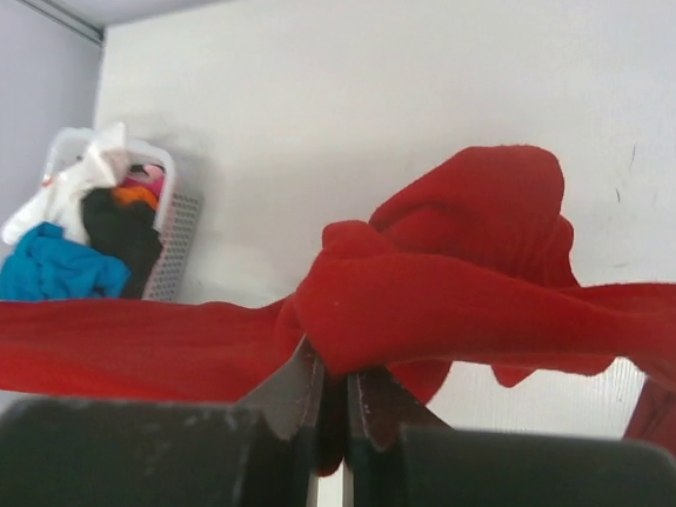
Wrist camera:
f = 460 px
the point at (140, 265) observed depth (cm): 55.8
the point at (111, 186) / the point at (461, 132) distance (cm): 43.0
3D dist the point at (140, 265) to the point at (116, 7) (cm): 45.9
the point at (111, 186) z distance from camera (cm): 57.6
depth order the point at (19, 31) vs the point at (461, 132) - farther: point at (19, 31)
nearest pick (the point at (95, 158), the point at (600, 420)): point at (600, 420)
